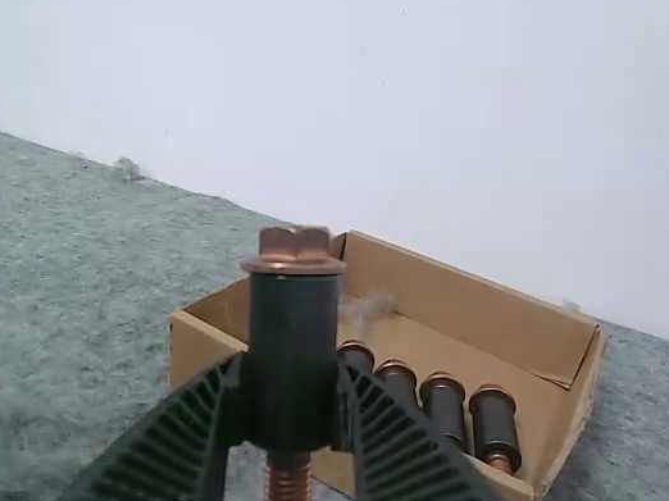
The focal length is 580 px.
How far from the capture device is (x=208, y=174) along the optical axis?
1.853 ft

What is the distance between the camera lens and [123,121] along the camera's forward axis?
1.923 feet

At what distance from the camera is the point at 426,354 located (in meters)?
0.36

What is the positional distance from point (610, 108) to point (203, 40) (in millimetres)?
342

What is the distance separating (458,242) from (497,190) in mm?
55

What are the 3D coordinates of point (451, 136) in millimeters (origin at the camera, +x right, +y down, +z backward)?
(93, -90, -458)

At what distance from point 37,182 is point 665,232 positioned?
51.3 centimetres

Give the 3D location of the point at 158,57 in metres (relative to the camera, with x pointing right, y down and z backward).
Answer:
(-0.166, -0.182, -0.544)

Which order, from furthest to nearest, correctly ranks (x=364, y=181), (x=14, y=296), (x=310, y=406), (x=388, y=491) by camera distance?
1. (x=364, y=181)
2. (x=14, y=296)
3. (x=310, y=406)
4. (x=388, y=491)

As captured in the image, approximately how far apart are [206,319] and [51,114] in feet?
1.45

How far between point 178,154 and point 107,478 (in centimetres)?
51.8

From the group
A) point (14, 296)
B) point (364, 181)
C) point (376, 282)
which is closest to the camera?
point (14, 296)

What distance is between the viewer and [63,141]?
2.061 ft

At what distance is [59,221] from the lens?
444 millimetres

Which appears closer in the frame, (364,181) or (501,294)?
(501,294)

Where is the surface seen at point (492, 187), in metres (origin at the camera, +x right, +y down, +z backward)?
(0.125, -0.050, -0.459)

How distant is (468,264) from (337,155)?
0.478 feet

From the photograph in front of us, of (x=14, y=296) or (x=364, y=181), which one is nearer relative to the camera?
(x=14, y=296)

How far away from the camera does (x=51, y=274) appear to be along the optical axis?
367 millimetres

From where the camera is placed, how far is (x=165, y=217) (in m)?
0.50

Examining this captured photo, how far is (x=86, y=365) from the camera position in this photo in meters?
0.29

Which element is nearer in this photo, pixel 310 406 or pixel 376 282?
pixel 310 406

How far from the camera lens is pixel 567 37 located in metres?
0.40
